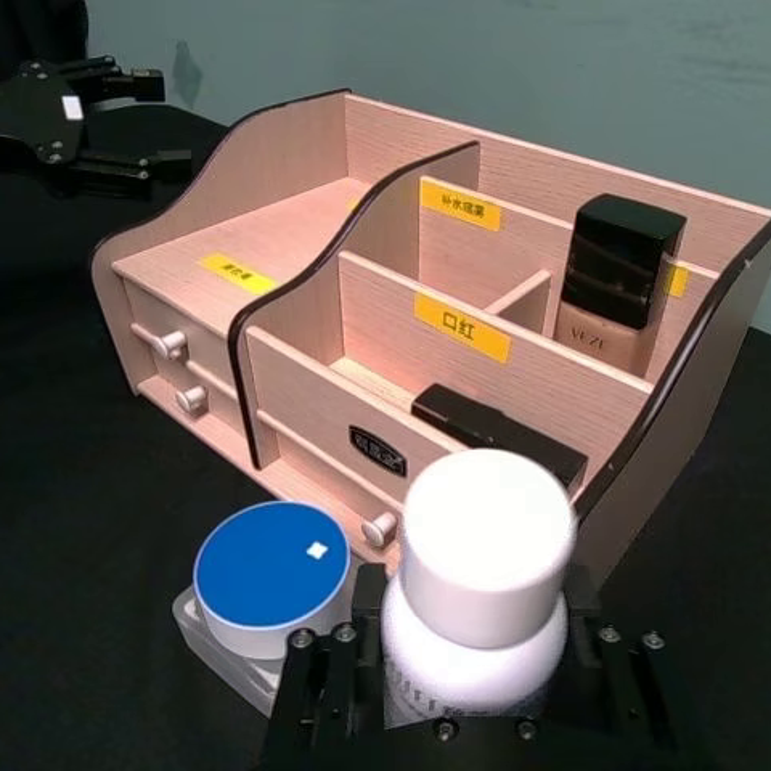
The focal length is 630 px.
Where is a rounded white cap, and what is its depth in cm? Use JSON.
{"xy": [503, 561], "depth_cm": 11.5}
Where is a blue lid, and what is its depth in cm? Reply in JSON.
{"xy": [272, 566], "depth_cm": 21.9}
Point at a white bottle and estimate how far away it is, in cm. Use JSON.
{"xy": [497, 662], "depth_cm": 12.4}
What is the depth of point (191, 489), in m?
0.313
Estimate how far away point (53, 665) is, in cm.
24.3
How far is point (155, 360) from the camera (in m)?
0.365
